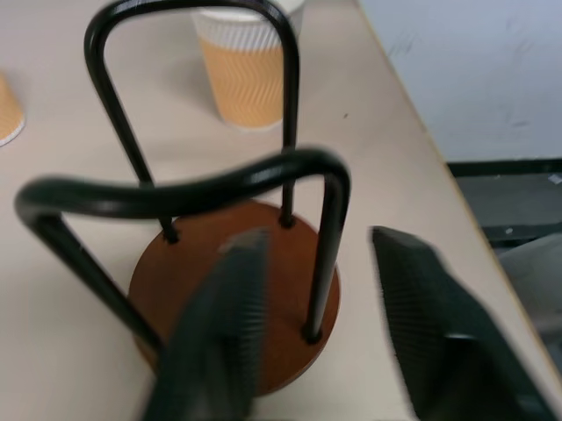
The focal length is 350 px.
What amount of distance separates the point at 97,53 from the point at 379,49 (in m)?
0.28

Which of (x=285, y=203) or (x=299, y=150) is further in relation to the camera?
(x=285, y=203)

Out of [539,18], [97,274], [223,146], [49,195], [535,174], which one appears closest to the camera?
[49,195]

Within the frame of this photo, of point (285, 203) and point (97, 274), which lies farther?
point (285, 203)

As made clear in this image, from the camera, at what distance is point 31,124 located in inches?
10.00

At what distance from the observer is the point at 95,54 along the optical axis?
0.11 m

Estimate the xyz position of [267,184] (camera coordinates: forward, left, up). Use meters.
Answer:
(0.060, 0.002, 0.005)

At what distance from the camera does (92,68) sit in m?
0.11

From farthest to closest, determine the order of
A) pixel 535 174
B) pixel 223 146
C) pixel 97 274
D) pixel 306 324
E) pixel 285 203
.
pixel 535 174, pixel 223 146, pixel 285 203, pixel 306 324, pixel 97 274

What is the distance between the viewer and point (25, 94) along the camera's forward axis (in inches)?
10.79

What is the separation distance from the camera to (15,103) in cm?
24.4

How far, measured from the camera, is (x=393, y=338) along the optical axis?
0.289ft

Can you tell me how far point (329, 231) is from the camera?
8.4 centimetres

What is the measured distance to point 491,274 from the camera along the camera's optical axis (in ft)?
0.62

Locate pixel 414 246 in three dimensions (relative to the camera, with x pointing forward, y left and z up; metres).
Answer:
(0.085, -0.032, -0.008)

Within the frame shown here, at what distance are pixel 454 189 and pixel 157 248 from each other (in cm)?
18.8

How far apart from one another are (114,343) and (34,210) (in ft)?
0.40

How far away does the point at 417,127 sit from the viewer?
26.1 centimetres

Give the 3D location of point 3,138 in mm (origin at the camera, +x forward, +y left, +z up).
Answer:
(243, 197, 53)

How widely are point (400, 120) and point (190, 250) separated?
7.28 inches

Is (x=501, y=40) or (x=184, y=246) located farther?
(x=501, y=40)

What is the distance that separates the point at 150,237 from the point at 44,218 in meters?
0.14

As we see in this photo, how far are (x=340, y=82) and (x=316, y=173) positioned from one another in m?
0.25
